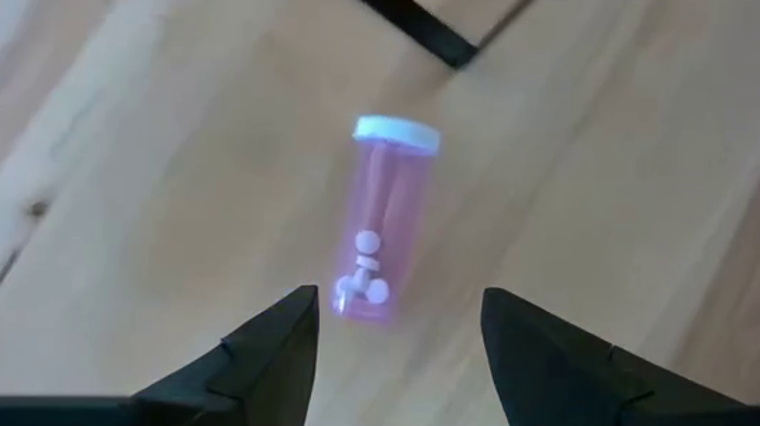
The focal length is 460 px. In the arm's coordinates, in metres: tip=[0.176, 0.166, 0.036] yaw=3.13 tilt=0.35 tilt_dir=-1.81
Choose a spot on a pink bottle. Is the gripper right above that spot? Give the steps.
Pink bottle: pixel (384, 215)
Spot straight below the gripper: (385, 284)
Offset right in the image ≈ 0.002 m
Offset up in the image ≈ 0.024 m
Image right, in the arm's axes = (cos(yaw), sin(yaw)) = (cos(3.13), sin(3.13)) = (-1.000, 0.012)
Image up, in the arm's axes = (-sin(yaw), cos(yaw)) = (-0.012, -1.000)
Move = offset right × image right + offset up × image up = 0.002 × (-1.000, 0.012) + 0.024 × (-0.012, -1.000) = (-0.002, -0.024) m
Goal = tip + move = (0.176, 0.166) + (-0.002, -0.024) = (0.174, 0.142) m
Length of the move = √((-0.002)² + (-0.024)²) = 0.024 m
Lined up (within 0.02 m)? 0.024 ≥ 0.02, so no
